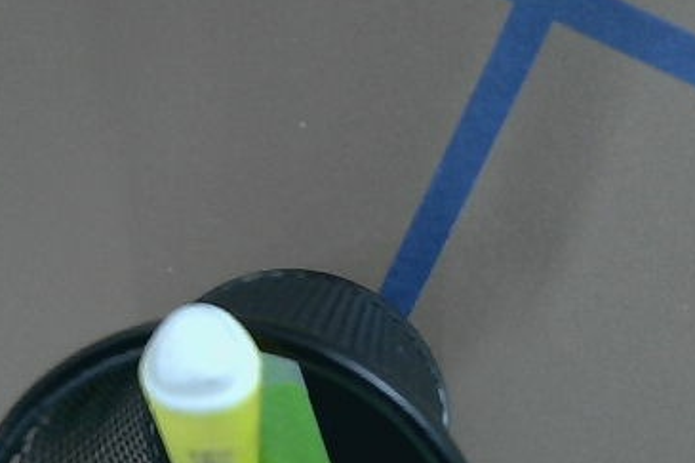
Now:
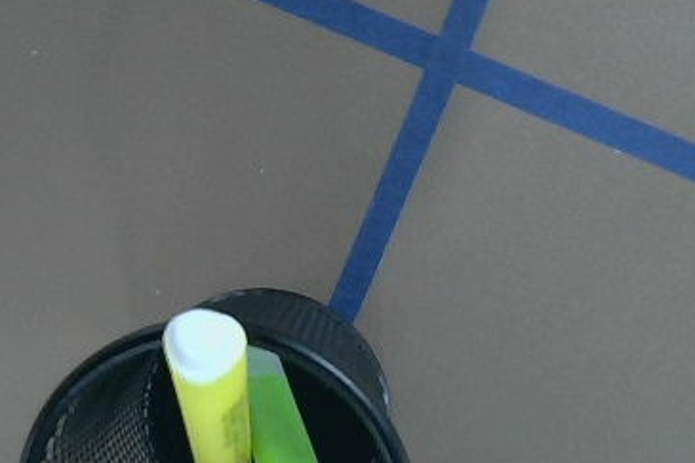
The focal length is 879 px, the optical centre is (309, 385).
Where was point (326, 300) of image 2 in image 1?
[376, 287]
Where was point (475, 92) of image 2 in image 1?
[577, 33]
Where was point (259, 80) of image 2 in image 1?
[306, 10]
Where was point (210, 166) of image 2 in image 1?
[240, 116]
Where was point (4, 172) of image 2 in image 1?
out of view
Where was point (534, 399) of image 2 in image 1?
[625, 421]
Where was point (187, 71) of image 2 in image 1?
out of view
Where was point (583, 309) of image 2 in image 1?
out of view
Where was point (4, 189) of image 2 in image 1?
out of view
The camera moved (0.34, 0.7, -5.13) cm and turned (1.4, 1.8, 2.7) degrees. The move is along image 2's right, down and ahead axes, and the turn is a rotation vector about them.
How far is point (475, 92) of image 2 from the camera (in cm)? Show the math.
Match in image 1: (577, 33)
Lens distortion: small
Corrected for the turn = (577, 33) rotated by (-1.4, -1.8, -2.7) degrees = (529, 49)
Shift in x = 529 - 475 = 54 px
Pixels from centre = 529 - 309 = 220 px
Depth = (focal length · move right - pixels from centre · move ahead) / shift = (879 · 0.34 - 220 · (-5.13)) / 54 = (298.86 - (-1128.6)) / 54 = 1427.46 / 54 = 26.4 cm
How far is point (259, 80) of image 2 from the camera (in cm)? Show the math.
Match in image 1: (306, 10)
Lens distortion: small
Corrected for the turn = (306, 10) rotated by (-1.4, -1.8, -2.7) degrees = (262, 36)
Shift in y = 36 - 80 = -44 px
Pixels from centre = 36 - 385 = -349 px
Depth = (focal length · move down - pixels from centre · move ahead) / shift = (879 · 0.7 - (-349) · (-5.13)) / (-44) = (615.3 - 1790.37) / (-44) = -1175.07 / (-44) = 26.7 cm
